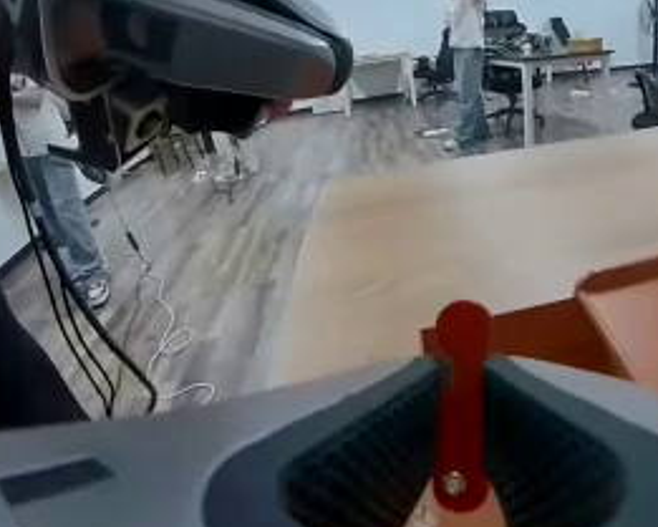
From where the picture was taken, pixel 255,359 is about 5.1 feet away.
Between pixel 571,457 and pixel 376,8, the one that comes first in depth is pixel 571,457.
Pixel 185,200 sits 10.6 feet from the camera.
Pixel 586,3 appears at a camera distance of 11.9 feet.
